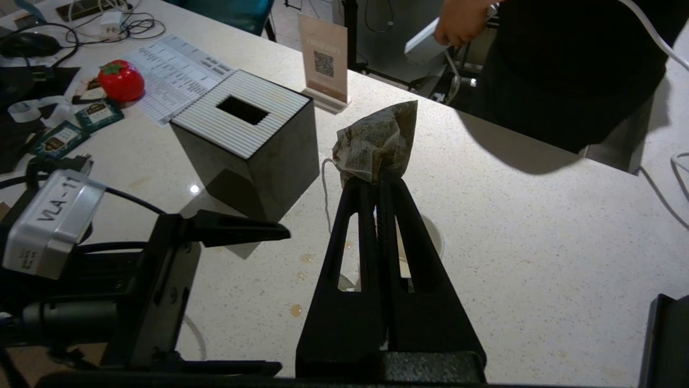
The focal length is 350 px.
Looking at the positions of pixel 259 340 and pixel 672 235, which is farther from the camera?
pixel 672 235

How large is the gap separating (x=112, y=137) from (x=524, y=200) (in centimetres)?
72.7

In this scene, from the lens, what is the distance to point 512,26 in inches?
22.98

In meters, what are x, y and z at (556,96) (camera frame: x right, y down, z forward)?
(0.363, -0.169, 0.587)

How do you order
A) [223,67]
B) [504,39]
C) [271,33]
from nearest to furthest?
[504,39] < [223,67] < [271,33]

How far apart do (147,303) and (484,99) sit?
0.709 m

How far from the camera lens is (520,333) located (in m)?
0.412

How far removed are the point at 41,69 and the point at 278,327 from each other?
0.794 metres

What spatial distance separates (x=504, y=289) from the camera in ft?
1.464

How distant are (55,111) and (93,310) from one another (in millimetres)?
686

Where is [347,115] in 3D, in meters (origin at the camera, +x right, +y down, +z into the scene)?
(0.004, -0.150, 0.654)

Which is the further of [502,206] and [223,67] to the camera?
[223,67]

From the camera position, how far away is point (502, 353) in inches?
15.75

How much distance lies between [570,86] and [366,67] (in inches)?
52.24

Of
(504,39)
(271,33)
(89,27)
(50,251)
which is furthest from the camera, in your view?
(271,33)

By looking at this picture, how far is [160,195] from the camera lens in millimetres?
559

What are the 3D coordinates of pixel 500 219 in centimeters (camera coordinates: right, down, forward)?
(23.0, 3.5, 50.9)

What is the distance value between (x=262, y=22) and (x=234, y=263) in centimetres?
118.6

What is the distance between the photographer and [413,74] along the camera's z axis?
5.851 feet

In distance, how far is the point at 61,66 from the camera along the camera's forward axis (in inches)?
30.70

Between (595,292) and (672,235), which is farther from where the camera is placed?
(672,235)

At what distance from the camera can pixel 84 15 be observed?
0.907m

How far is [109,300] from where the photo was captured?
0.647ft
